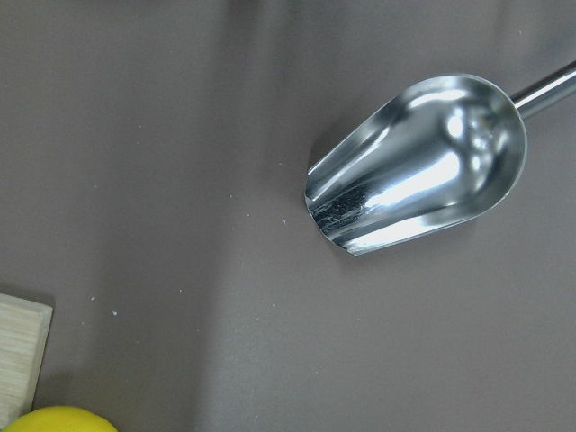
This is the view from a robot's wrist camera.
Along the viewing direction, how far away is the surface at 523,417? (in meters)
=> 0.321 m.
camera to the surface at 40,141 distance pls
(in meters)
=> 0.302 m.
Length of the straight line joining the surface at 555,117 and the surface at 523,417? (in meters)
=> 0.231 m.
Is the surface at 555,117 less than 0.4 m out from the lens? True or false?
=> True.
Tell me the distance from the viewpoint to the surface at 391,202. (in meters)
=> 0.292 m.
